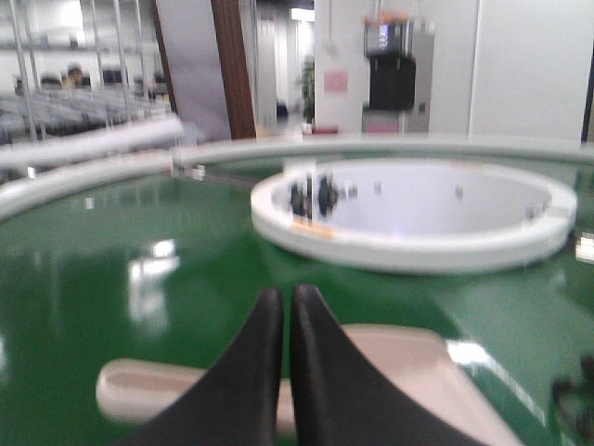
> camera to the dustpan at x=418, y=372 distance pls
Roughly 16 in.
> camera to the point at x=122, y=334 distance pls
Roughly 19 in.
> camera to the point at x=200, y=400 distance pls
Roughly 3 in.
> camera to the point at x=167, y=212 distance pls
Roughly 36 in.
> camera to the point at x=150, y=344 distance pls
Roughly 18 in.
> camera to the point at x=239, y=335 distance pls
Roughly 4 in.
